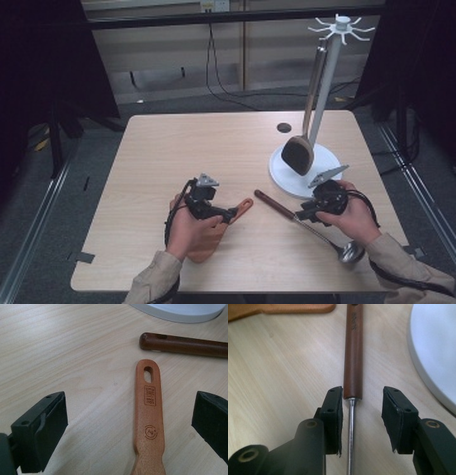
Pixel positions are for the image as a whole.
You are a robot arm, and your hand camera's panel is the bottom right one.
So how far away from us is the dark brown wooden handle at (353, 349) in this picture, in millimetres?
145 millimetres
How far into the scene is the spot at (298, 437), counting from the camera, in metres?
0.061 metres
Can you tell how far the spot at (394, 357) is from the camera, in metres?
0.151 metres
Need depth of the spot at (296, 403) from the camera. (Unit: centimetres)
15.5 centimetres
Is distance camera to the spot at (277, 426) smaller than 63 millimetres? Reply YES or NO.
NO
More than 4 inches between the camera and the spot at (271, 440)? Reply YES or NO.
YES
